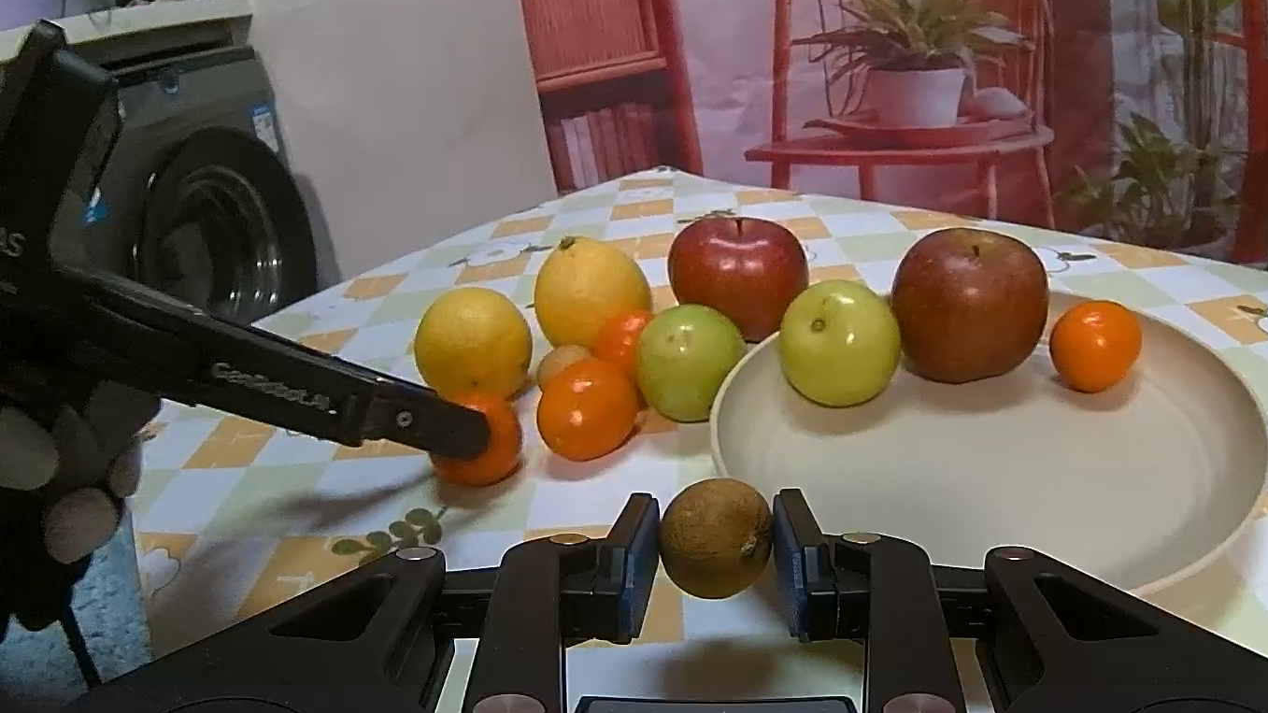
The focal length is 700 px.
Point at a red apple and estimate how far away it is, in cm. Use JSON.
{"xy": [745, 270], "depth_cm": 31.1}
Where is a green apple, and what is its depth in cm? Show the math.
Position in the image: (838, 334)
Edges: (839, 280), (839, 406)
Size in pixels = 406 - 280 = 126 px
Actual size ~ 4.8 cm
Depth = focal length * actual size / size in pixels = 700 * 4.8 / 126 = 26.7 cm
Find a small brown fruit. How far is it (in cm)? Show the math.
Position in the image: (719, 523)
Edges: (715, 479), (715, 598)
Size in pixels = 598 - 479 = 119 px
Actual size ~ 2.5 cm
Depth = focal length * actual size / size in pixels = 700 * 2.5 / 119 = 14.7 cm
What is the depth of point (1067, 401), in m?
0.248
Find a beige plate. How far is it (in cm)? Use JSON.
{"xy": [1139, 481], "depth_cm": 20.0}
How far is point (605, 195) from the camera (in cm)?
67.6
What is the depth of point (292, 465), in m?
0.287
